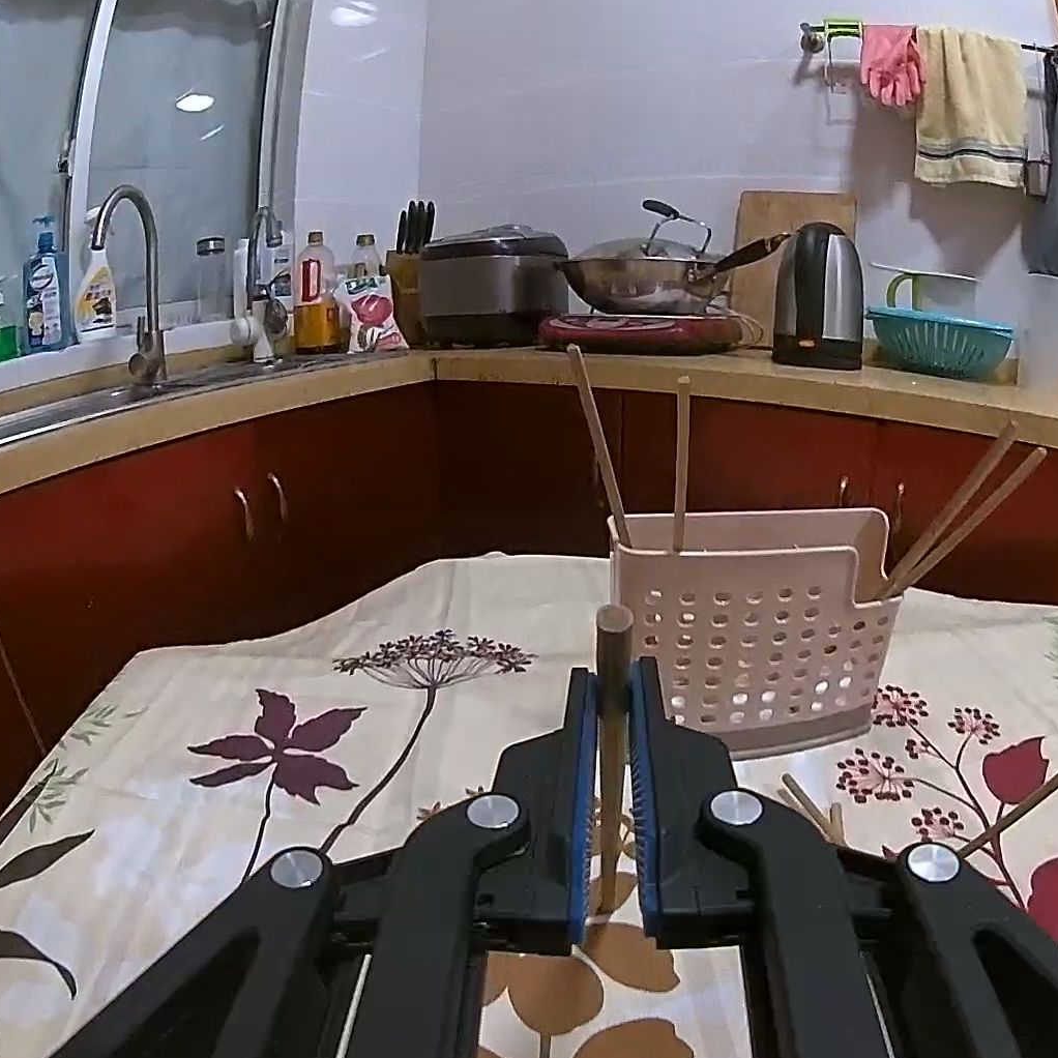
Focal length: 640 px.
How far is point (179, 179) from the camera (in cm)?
110.2
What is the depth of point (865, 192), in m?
1.136
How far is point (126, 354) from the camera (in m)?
0.971
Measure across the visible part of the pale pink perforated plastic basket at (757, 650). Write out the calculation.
Actual size ~ 16.0 cm
Edge pixels: (755, 512), (761, 755)
Size in the image = sqrt((761 - 755)**2 + (755 - 512)**2) = 243 px
